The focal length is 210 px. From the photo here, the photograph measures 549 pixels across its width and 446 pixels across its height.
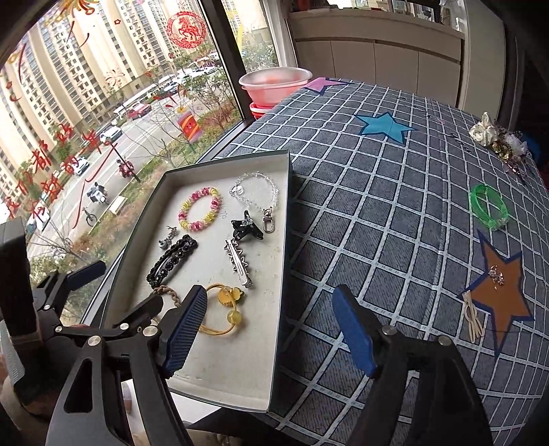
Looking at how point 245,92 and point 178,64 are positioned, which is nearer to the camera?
point 178,64

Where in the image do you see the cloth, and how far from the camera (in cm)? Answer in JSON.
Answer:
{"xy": [377, 206], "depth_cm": 22.2}

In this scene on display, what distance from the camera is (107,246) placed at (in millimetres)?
759

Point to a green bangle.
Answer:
(487, 206)

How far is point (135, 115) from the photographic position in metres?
0.662

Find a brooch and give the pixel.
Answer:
(497, 274)

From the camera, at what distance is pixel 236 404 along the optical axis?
0.405 feet

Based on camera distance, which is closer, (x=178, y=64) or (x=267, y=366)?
(x=267, y=366)

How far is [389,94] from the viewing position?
0.401 metres

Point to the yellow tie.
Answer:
(223, 309)

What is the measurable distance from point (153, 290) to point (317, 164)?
0.902ft

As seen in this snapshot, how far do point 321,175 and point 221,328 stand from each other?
0.222m

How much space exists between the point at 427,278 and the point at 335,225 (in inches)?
4.61

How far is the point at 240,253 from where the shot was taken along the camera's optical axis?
220 millimetres

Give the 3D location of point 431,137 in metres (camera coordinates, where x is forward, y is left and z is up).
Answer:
(0.270, -0.299, 0.177)

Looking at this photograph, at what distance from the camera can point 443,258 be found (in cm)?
16.7

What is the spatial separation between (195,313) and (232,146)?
33.4 cm

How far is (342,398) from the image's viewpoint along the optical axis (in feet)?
0.422

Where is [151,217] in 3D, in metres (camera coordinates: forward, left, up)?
(0.279, 0.175, 0.026)

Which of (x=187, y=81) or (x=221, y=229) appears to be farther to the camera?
(x=187, y=81)

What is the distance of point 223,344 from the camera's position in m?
0.174
